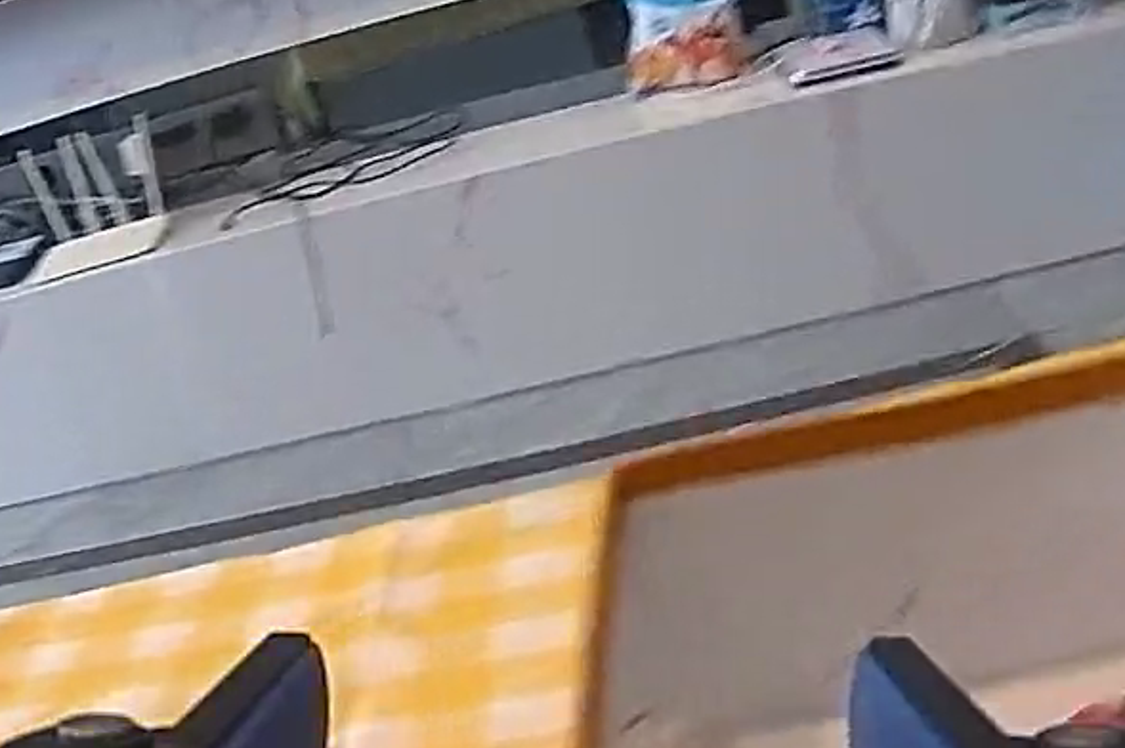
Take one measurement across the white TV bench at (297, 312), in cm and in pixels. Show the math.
Actual size: about 30.6 cm
Endpoints: (272, 215), (329, 436)
Size in the image = sqrt((329 - 272)^2 + (436 - 215)^2) = 228 px
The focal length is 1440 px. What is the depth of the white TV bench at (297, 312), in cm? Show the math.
Distance = focal length * actual size / size in the image = 1440 * 30.6 / 228 = 193.3 cm
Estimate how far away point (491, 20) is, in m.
1.964
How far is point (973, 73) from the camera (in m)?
1.722
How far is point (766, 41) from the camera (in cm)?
194.7
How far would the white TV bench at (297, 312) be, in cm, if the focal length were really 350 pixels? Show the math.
Distance = focal length * actual size / size in the image = 350 * 30.6 / 228 = 47.0 cm
